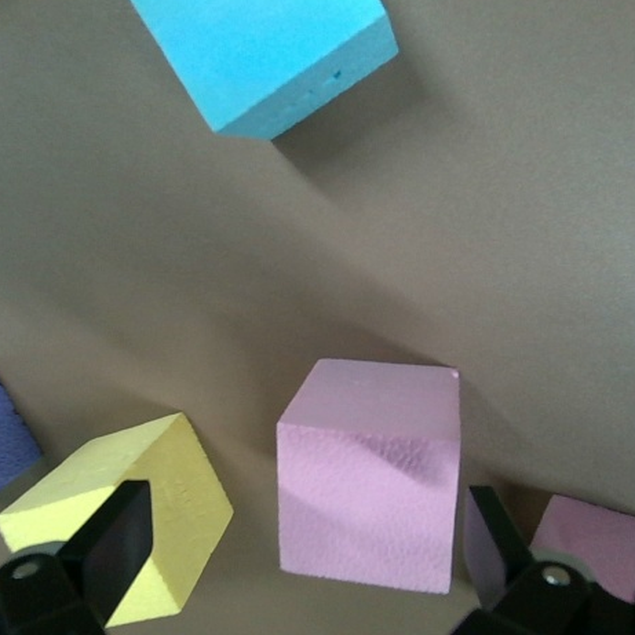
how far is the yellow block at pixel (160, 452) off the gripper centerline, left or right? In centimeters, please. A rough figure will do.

7 cm to the left

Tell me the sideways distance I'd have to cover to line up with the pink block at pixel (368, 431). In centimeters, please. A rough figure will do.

2 cm to the right

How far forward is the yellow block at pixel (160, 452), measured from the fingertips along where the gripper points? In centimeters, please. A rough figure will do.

6 cm

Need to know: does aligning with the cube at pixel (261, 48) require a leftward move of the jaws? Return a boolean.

true

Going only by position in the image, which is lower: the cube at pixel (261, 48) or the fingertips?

the fingertips

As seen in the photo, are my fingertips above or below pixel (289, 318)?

below

